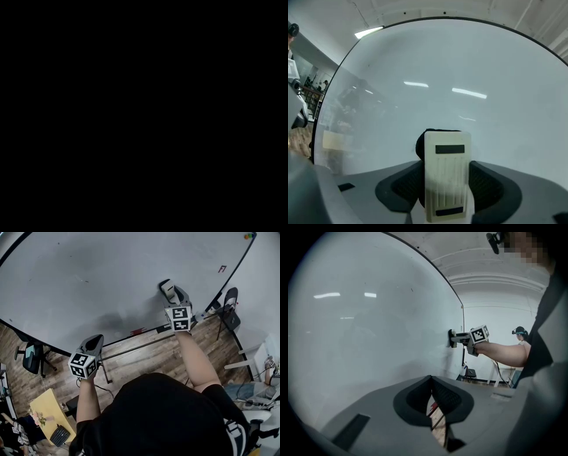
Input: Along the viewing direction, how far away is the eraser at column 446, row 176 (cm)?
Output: 7.8
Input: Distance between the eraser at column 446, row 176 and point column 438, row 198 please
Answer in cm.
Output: 2.9
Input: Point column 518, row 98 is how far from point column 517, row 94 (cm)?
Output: 0.9
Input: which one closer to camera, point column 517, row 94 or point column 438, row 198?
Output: point column 438, row 198
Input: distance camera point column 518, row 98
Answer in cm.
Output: 10.6
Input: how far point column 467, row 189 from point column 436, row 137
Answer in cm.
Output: 7.0
